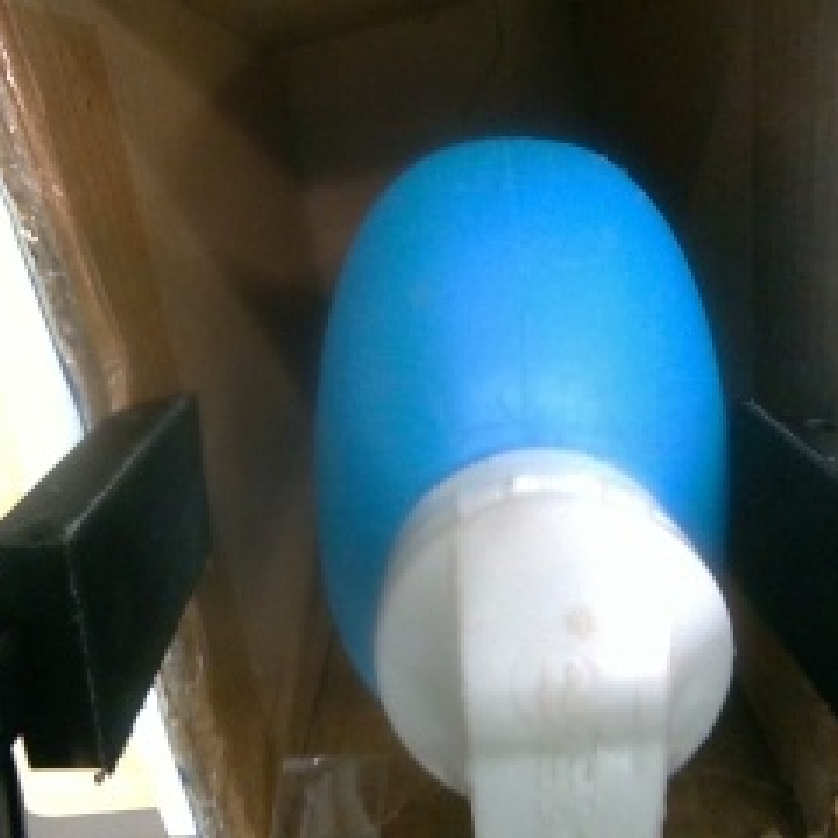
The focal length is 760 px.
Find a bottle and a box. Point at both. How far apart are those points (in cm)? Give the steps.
Bottle: at (525, 413), depth ≈ 7.2 cm
Box: at (204, 123), depth ≈ 15.2 cm
Gap in the image plane ≈ 7.7 cm
Depth gap = 15.2 - 7.2 = 8.0 cm
Total distance = sqrt(gap in the image plane^2 + depth gap^2) = sqrt(7.7^2 + 8.0^2) = 11.1 cm
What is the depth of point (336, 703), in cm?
15.0
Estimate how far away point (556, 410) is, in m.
0.073
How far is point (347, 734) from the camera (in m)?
0.141
